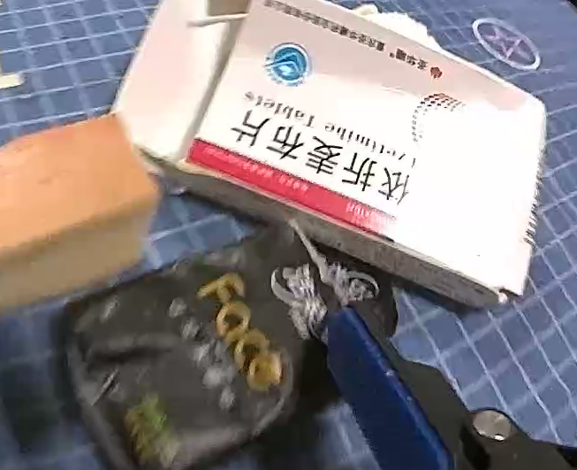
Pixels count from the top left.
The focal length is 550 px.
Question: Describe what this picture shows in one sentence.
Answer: A white medicine box with Chinese text lies beside a crumpled black wrapper and an orange-tan block on a blue surface with a pale grid, with part of a dark gripper at the lower right.

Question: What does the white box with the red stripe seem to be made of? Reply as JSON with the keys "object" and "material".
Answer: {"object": "white box", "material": "cardboard"}

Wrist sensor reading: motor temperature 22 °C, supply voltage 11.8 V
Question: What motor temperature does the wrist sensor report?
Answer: The motor temperature is 22 °C.

Question: From the camera's point of view, is the white cardboard medicine box seen at (343,157) or the point at (35,381) farther away?
Answer: the white cardboard medicine box seen at (343,157)

Question: How far is the point at (568,78) from where the picture was taken, in inches? A rough figure will do.
Answer: 11 inches

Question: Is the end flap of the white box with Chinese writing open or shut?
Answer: Open

